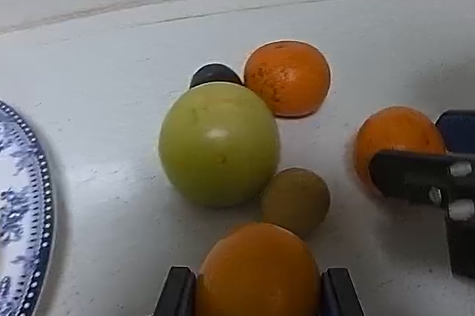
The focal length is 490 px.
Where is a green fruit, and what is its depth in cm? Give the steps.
Position in the image: (221, 140)
Edge pixels: (218, 82), (218, 206)
Apparent size = 206 - 82 = 124 px
Actual size ~ 4.8 cm
Depth = focal length * actual size / apparent size = 490 * 4.8 / 124 = 19.0 cm
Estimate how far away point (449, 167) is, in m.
0.147
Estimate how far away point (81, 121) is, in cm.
23.6
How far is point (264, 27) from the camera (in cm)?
30.3
